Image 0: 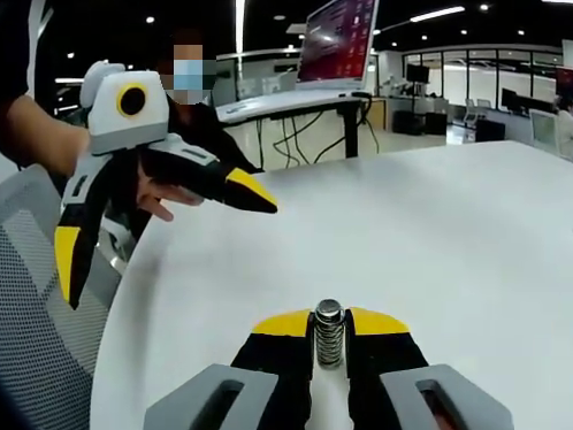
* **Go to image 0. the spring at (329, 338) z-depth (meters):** 0.116
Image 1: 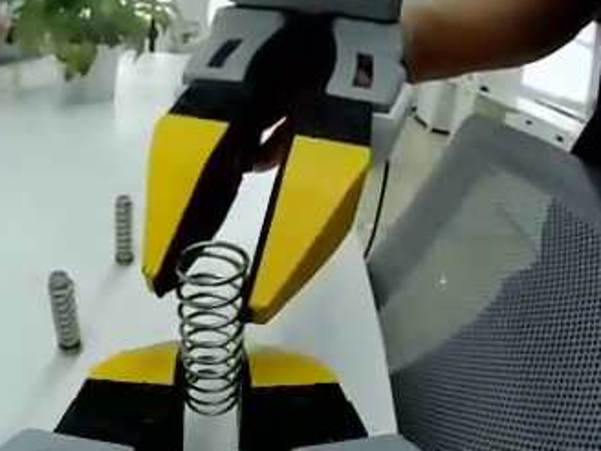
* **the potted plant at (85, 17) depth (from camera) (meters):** 0.615
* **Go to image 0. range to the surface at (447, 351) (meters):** 0.120
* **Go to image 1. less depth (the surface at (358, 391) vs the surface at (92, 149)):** surface at (358, 391)
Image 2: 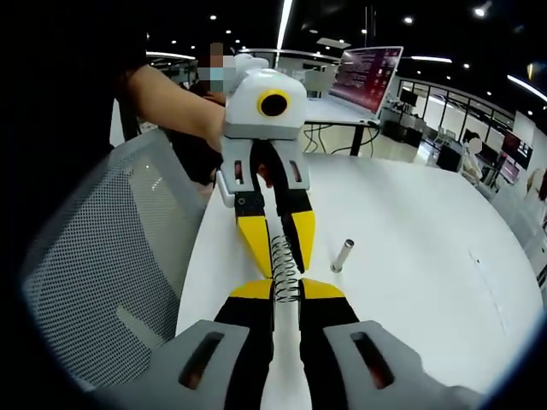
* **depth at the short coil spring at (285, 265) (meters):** 0.130
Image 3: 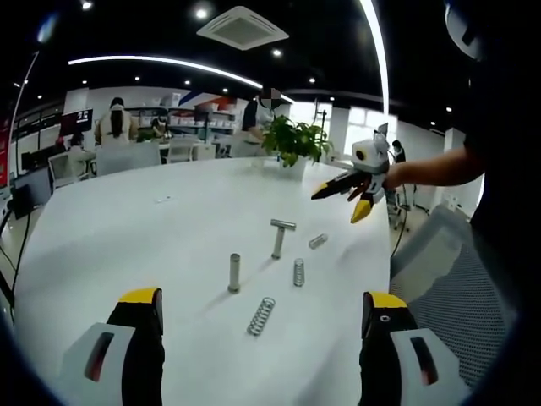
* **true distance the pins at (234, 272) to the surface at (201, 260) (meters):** 0.089
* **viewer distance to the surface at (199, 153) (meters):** 2.927
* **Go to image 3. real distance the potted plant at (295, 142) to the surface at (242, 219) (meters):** 0.607
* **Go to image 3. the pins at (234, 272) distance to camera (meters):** 0.202
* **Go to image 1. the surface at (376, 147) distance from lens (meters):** 0.119
